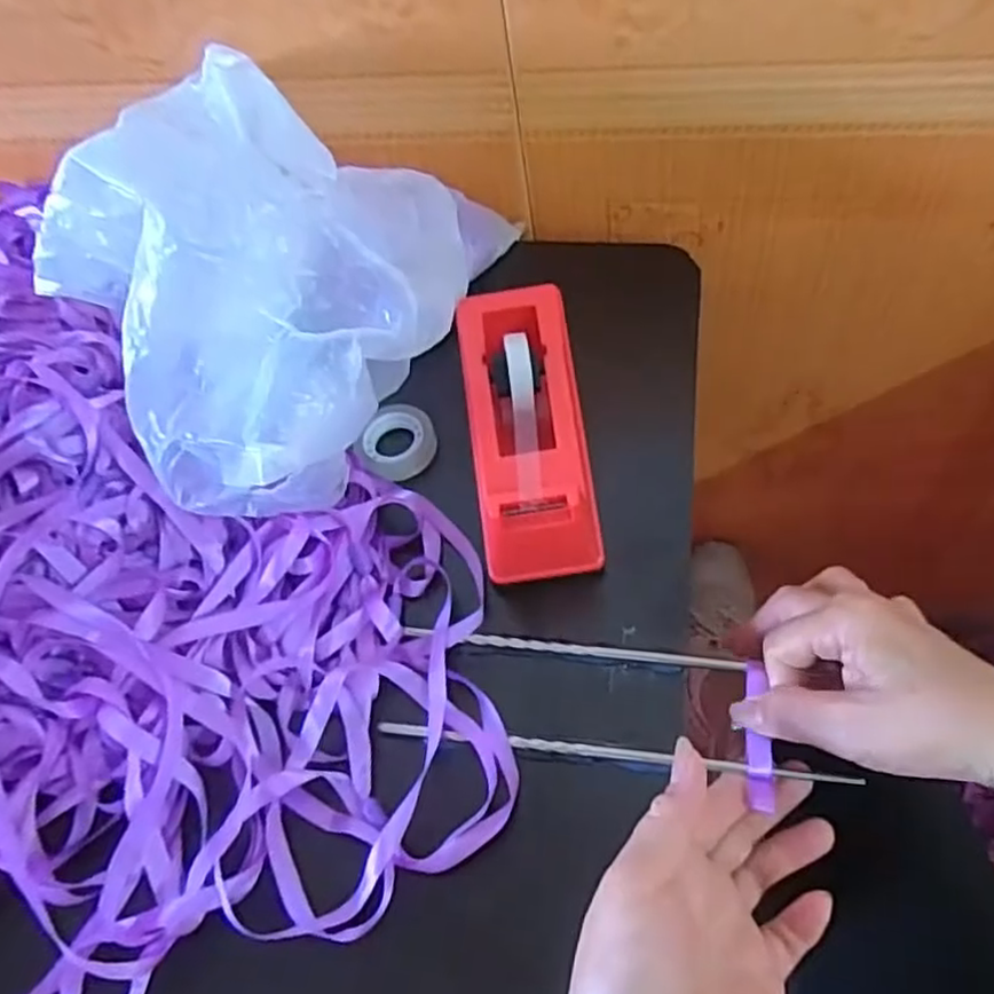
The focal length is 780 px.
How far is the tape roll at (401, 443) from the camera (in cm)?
46.5
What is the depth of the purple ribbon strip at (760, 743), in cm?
36.0
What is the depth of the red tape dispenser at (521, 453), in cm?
41.8
